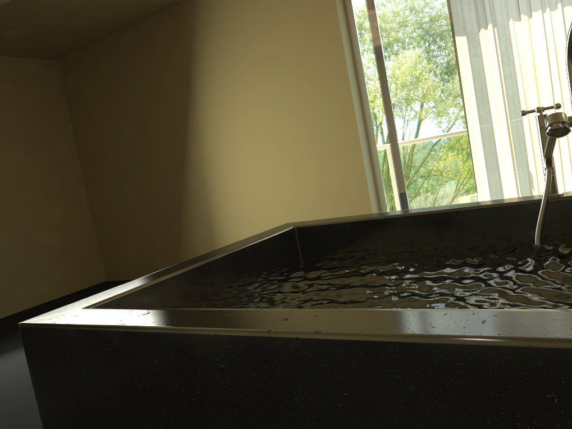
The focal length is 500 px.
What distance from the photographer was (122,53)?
520 cm

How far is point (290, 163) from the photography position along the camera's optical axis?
436cm

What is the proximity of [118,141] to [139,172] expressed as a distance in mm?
446

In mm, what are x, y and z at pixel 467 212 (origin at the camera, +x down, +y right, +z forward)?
(-6, 535, 1470)

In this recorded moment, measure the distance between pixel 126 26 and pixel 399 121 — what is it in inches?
118

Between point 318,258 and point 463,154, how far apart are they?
2.43 m

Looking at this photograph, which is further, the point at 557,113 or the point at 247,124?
the point at 247,124

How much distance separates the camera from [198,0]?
456 cm

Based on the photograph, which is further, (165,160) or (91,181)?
(91,181)

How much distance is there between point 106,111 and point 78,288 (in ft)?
6.71

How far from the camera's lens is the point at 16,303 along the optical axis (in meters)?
5.12

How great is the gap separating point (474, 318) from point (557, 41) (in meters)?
3.16

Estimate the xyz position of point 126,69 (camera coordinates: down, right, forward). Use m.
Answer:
(-1.52, -1.68, 5.22)

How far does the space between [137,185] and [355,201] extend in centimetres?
259

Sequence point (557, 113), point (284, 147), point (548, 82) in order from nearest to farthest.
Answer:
point (557, 113) < point (548, 82) < point (284, 147)

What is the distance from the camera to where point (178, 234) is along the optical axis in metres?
5.24

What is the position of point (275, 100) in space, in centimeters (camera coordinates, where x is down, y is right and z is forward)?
(-99, -9, 432)

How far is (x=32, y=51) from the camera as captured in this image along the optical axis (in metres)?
5.28

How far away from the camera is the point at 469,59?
3.40 meters

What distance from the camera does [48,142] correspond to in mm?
5591

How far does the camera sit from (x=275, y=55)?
4236 millimetres

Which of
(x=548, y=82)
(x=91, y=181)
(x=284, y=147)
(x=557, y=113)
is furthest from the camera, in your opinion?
(x=91, y=181)
